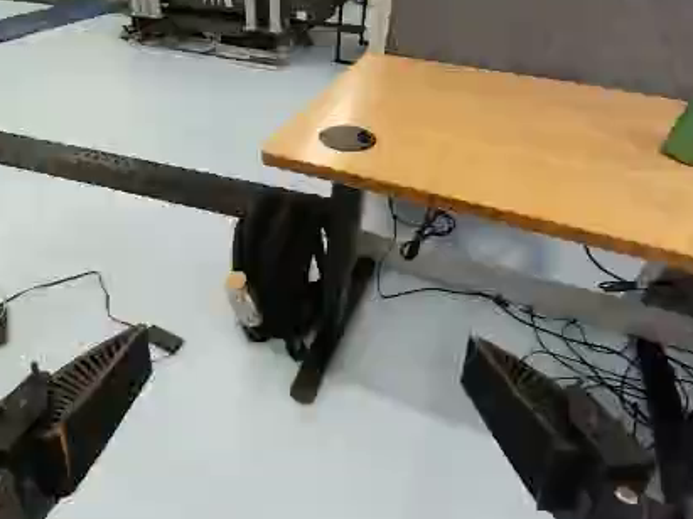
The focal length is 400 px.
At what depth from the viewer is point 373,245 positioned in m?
1.462

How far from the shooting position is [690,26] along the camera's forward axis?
853mm

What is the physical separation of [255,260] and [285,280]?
0.108m

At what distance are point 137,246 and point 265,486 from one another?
3.259ft

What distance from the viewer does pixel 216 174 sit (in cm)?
185.3

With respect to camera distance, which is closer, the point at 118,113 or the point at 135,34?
the point at 118,113

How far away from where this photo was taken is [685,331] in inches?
52.31

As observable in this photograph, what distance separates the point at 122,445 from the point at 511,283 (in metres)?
1.271

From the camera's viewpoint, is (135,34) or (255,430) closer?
(255,430)

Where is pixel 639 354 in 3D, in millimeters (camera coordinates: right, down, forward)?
(913, 296, 1348)

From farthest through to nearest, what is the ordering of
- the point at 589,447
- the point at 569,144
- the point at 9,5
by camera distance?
the point at 9,5, the point at 569,144, the point at 589,447

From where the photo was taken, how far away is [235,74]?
2.878m

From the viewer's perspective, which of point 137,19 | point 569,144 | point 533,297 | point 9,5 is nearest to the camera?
point 569,144

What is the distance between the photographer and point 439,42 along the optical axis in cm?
99.9

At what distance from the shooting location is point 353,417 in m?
1.069

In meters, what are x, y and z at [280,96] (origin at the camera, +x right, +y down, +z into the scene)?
(-0.442, -1.092, 2.613)

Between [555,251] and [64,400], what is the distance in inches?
63.28

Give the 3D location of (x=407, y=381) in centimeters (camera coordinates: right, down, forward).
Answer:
(16.8, 34.5, 116.8)

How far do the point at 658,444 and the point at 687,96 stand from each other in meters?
0.846

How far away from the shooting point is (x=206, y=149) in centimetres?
202.9

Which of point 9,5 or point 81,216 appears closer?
point 81,216

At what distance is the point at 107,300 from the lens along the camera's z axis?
4.111ft

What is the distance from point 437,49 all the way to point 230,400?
3.453 ft
